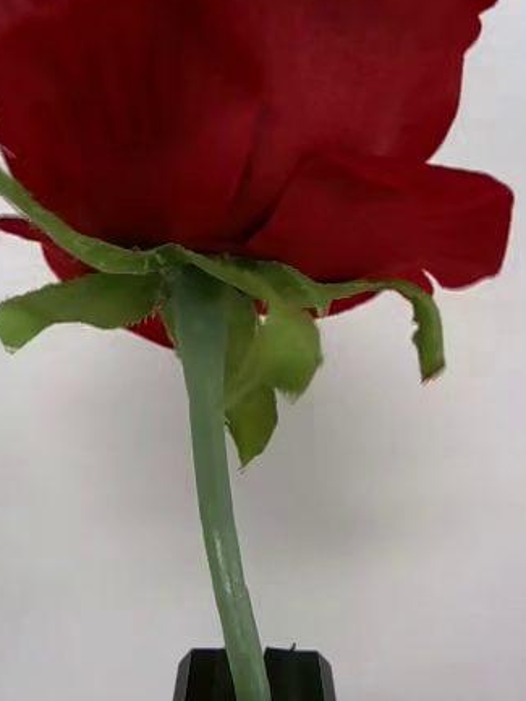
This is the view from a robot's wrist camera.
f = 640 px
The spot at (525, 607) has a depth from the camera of 217mm.
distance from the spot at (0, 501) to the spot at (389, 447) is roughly 125mm
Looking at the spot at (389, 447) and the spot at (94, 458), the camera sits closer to the spot at (94, 458).
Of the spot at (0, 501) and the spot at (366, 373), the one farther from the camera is the spot at (366, 373).
